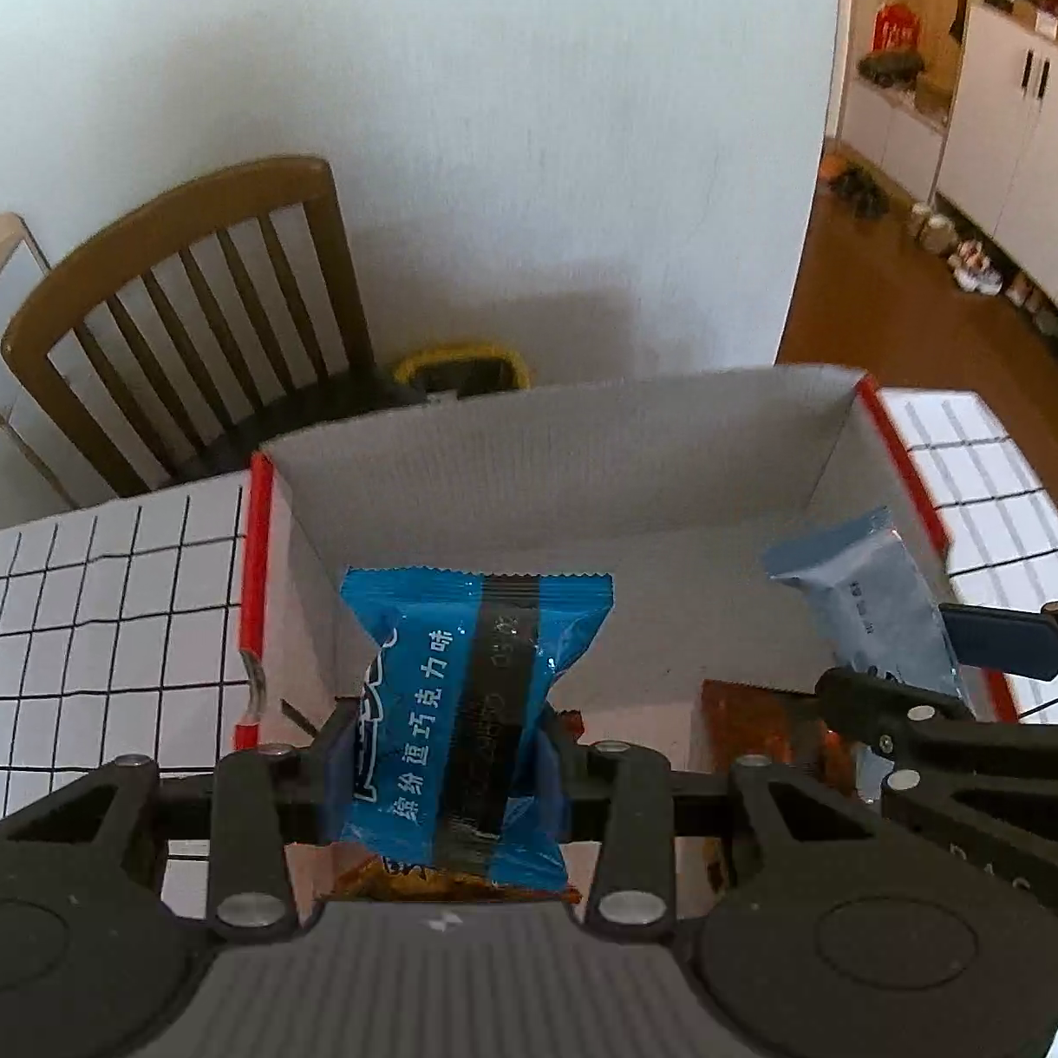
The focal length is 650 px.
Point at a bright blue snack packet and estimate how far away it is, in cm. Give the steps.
Location: (471, 652)
Endpoints: (464, 872), (477, 574)
Size in pixels = √((477 - 464)² + (872 - 574)²) = 298 px
Physical size ≈ 6.6 cm
Distance = focal length · physical size / size in pixels = 650 · 6.6 / 298 = 14.4 cm
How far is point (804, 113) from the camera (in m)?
0.73
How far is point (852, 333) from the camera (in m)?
1.45
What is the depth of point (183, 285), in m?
0.73
